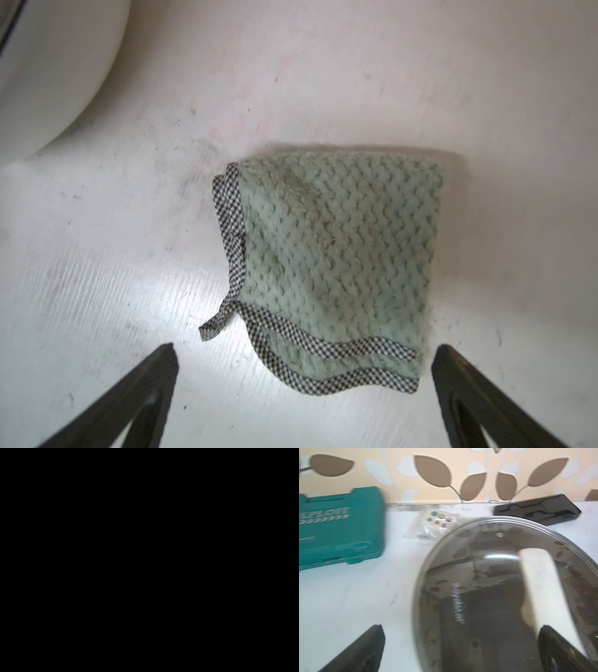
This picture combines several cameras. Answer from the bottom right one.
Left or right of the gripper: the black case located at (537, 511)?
right
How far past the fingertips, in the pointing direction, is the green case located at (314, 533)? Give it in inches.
about 9.2 inches
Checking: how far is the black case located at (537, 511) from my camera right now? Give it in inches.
about 17.9 inches
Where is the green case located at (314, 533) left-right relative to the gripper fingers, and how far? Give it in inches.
11.8 inches left
